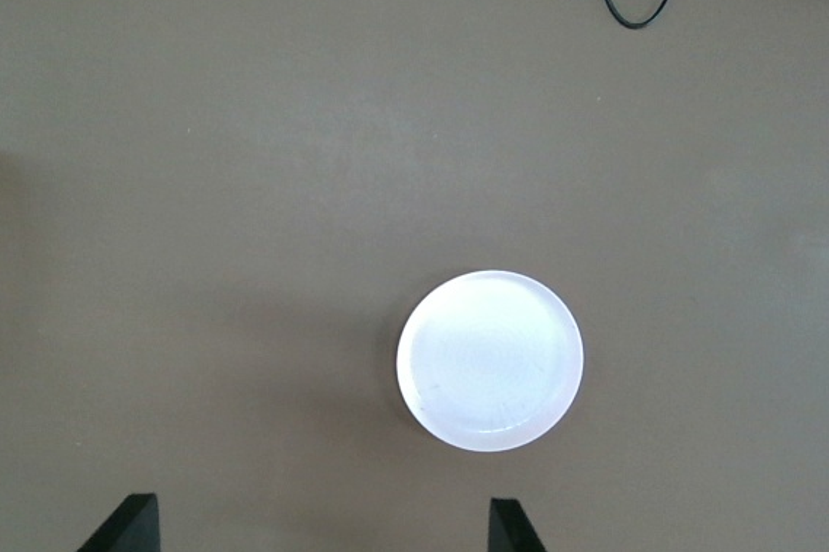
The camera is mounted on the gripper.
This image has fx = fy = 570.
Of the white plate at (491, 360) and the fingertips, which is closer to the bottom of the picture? the fingertips
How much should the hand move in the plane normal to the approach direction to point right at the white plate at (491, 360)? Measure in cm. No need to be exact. right: 14 cm / down: 4 cm
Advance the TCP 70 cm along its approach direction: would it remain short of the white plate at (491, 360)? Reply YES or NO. NO
